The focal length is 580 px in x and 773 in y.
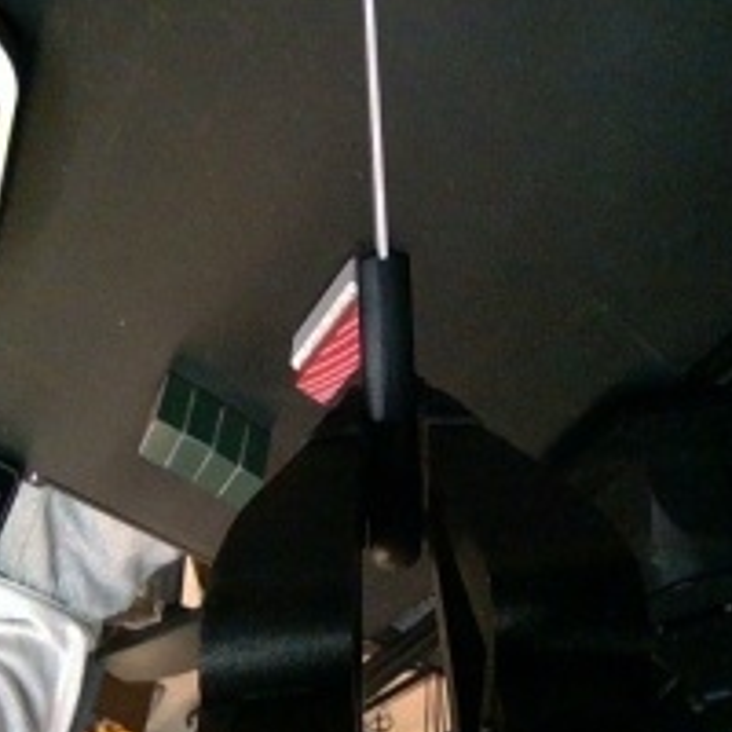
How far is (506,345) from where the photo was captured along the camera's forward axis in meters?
0.41

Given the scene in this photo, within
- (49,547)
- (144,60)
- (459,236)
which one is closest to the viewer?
(144,60)

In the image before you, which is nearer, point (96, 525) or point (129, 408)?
point (129, 408)

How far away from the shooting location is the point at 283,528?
0.276ft

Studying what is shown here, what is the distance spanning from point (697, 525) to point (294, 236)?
0.32 meters

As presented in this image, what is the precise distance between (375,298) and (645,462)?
38.9 cm

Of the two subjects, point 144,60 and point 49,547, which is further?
point 49,547

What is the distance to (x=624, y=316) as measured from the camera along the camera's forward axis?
390mm

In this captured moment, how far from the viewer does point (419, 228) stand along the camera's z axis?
0.36 m

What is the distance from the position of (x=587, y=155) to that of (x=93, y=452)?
41.1 cm

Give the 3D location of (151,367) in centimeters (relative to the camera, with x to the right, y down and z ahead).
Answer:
(-15.9, 0.1, 42.5)

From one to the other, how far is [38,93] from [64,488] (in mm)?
284

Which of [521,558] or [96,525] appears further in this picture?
[96,525]

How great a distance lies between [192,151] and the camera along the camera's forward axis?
331mm

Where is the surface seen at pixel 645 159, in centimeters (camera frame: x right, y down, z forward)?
(16.1, -8.9, 32.8)

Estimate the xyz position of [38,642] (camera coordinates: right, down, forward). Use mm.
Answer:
(-423, 267, 739)

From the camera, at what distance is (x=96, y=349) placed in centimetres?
41.6

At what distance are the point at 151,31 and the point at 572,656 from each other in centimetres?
30.6

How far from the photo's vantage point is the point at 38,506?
68.6 cm

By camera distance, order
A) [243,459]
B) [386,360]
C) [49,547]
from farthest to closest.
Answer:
[49,547]
[243,459]
[386,360]

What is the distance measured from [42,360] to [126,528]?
36.3cm

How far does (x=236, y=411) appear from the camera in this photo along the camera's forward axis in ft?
1.46

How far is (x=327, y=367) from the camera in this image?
0.38 meters
